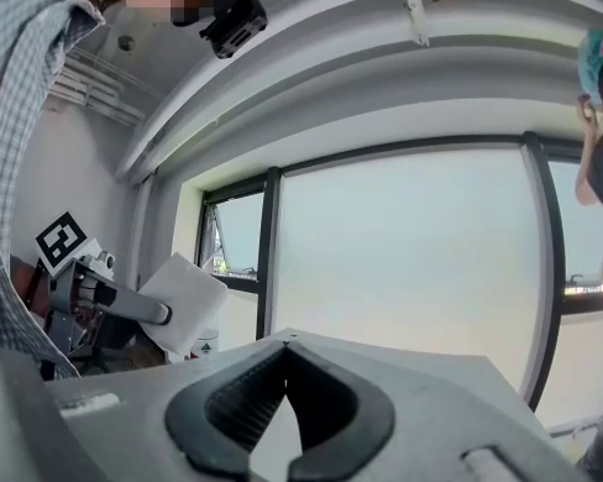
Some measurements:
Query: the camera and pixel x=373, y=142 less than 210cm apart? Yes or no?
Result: Yes.
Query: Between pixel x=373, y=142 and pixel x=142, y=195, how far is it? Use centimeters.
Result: 224.8cm.
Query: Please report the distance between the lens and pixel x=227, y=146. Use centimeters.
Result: 123.2cm.
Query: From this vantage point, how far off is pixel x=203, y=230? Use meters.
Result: 1.690m.
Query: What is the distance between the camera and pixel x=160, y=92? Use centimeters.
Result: 167.3cm.
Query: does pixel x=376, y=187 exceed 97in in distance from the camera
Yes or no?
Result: No.
